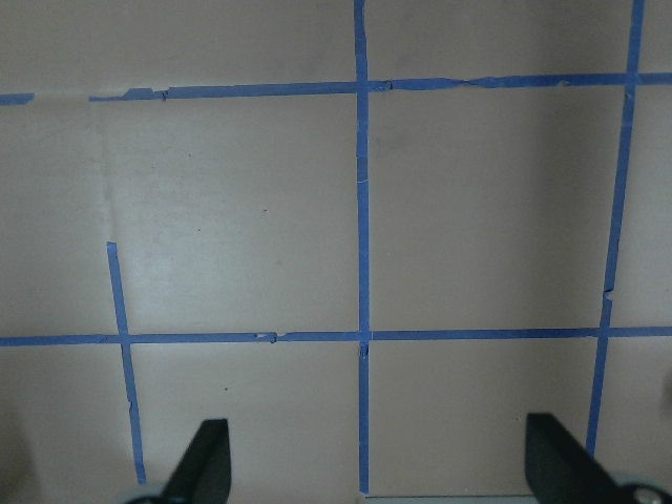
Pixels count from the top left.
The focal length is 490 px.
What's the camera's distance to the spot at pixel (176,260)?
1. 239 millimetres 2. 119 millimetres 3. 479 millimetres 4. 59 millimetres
3.

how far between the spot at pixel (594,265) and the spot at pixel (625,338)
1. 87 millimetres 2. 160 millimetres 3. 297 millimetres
1.

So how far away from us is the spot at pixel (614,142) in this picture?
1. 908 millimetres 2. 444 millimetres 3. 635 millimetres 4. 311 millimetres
2.

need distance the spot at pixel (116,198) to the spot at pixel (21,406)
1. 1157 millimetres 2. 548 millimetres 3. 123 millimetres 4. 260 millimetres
4.

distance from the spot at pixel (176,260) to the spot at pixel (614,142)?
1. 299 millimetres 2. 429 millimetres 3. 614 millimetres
2.

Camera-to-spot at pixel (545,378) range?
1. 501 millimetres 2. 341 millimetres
1.

